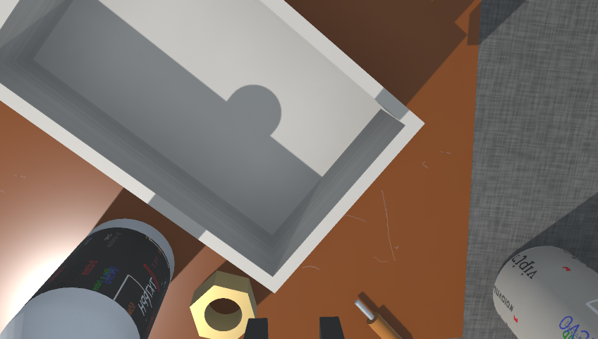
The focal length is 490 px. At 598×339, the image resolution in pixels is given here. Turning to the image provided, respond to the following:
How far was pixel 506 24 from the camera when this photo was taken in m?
0.300

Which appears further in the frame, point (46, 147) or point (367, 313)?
point (367, 313)

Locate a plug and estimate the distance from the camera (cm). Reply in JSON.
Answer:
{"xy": [378, 323], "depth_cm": 33.8}

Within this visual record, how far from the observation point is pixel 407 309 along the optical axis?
1.144ft

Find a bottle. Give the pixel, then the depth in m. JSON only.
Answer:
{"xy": [101, 287], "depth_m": 0.238}

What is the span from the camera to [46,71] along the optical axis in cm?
28.4

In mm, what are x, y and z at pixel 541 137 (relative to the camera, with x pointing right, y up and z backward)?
(159, 21, -320)

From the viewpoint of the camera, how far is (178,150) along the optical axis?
0.305m

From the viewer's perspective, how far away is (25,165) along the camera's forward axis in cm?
30.5

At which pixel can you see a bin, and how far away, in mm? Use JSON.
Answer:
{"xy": [208, 115], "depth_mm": 300}

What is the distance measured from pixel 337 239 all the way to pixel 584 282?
0.492ft

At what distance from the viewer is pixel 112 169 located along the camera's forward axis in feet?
0.811

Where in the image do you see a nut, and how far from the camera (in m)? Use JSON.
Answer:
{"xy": [216, 320], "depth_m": 0.331}

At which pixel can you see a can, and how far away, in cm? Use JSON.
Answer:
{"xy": [548, 295], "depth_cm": 29.2}

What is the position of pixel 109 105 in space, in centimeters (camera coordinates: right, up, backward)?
(-11.4, 3.9, -29.5)

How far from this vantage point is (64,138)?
24.2cm

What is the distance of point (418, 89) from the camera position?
30.7 centimetres

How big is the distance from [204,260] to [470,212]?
0.599 feet

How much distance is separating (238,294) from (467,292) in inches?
6.42

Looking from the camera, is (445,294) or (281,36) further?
(445,294)

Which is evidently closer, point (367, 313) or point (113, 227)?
point (113, 227)

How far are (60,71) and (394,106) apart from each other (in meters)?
0.195
